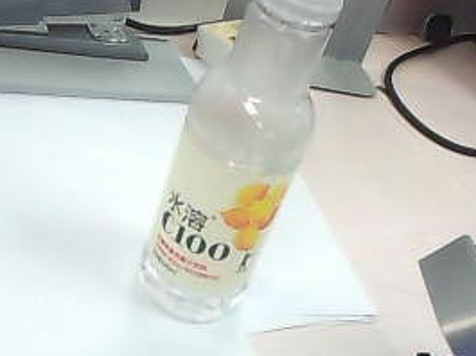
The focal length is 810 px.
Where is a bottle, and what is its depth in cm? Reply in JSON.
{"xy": [248, 126], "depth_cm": 38.7}
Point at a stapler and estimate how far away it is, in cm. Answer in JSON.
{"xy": [60, 17], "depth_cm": 61.6}
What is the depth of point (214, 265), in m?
0.436
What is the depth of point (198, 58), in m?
0.700
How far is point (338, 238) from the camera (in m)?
0.573
